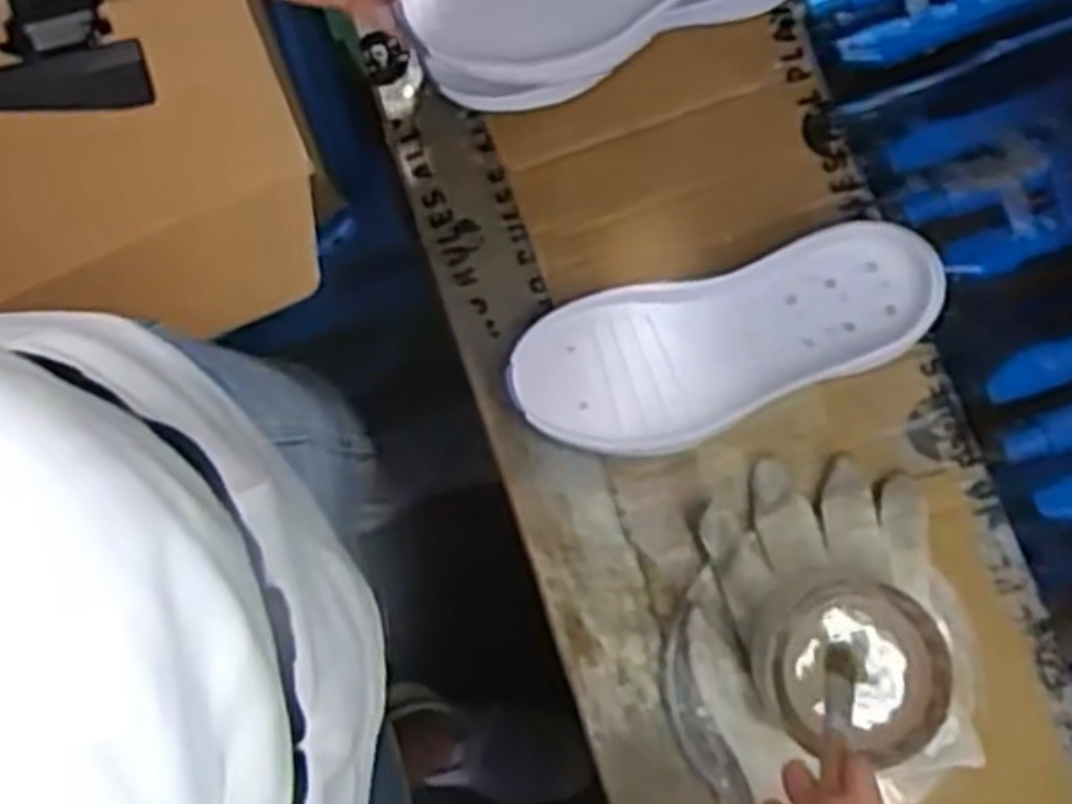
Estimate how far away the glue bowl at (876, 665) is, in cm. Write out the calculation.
Opposite edges: (750, 671), (953, 671)
Actual size: about 9.4 cm
Size in pixels = 953 - 750 = 203 px
Focal length: about 1170 px
Depth = focal length * actual size / size in pixels = 1170 * 9.4 / 203 = 54.2 cm
